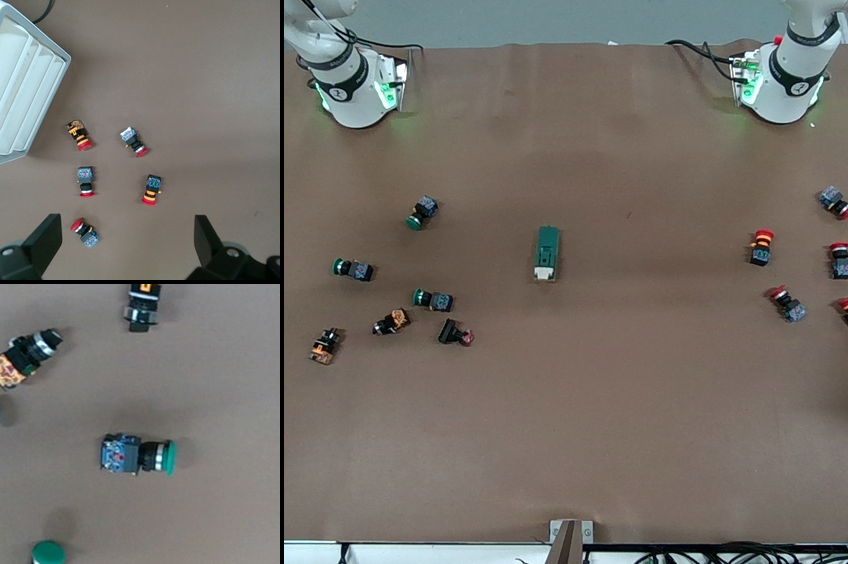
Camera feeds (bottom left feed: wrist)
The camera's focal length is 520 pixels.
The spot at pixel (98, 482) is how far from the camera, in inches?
~23.5 inches.

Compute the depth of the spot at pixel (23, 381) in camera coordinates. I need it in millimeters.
~565 millimeters.

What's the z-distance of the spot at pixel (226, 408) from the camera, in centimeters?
~55.2 centimeters.

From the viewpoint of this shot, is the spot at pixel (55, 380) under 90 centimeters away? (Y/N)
Y.

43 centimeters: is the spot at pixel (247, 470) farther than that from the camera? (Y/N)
Y.

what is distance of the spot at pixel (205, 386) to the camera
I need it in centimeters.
~54.7 centimeters.

